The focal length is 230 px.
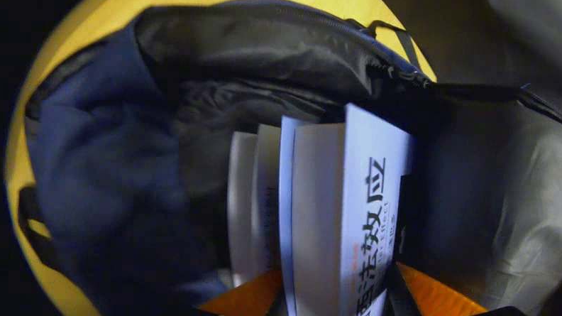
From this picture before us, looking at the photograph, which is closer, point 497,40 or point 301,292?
point 301,292

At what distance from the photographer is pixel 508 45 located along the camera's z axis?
0.634 ft

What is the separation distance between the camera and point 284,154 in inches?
3.39

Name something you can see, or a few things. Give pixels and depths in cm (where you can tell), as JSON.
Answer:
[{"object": "open schoolbag", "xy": [101, 167]}, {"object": "white book", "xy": [338, 231], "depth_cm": 7.4}]

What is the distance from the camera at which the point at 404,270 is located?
0.105 meters

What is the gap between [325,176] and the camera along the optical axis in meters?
0.078

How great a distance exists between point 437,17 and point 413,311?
463 millimetres

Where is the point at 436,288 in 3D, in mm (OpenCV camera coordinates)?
(75, 77, 76)

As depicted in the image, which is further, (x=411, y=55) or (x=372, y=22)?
(x=411, y=55)

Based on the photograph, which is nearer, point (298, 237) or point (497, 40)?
point (298, 237)

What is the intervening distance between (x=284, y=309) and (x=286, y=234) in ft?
0.168

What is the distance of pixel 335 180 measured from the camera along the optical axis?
0.245 feet

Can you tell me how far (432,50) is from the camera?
349 mm

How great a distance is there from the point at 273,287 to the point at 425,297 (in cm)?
8.0

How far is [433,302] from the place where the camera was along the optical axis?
6.5cm

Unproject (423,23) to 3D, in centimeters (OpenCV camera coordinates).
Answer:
(23.3, -30.1, 29.1)

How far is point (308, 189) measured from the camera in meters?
0.083

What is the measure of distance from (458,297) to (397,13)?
1.549 feet
